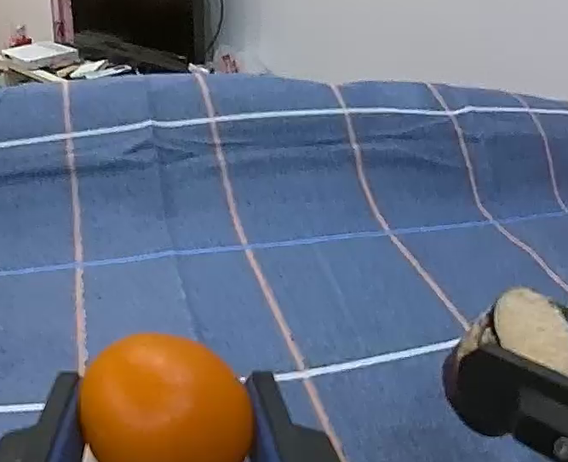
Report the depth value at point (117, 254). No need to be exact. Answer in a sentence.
The depth is 262 mm.
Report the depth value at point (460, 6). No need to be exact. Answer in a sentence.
The depth is 1064 mm.
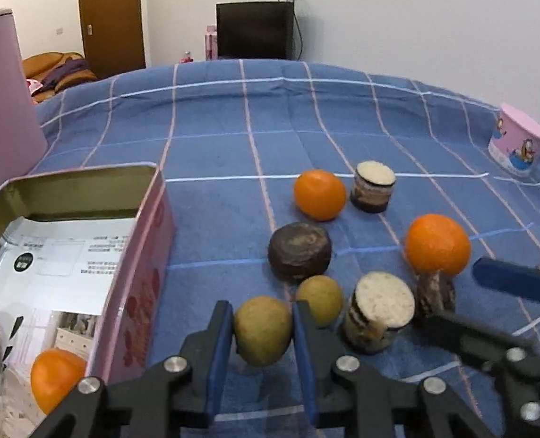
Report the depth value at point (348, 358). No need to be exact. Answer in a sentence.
The depth is 78 mm.
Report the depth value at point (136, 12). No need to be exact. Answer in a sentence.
The depth is 2984 mm.
